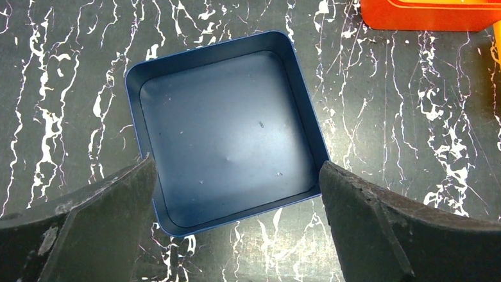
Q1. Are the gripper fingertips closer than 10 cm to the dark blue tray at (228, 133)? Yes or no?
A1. No.

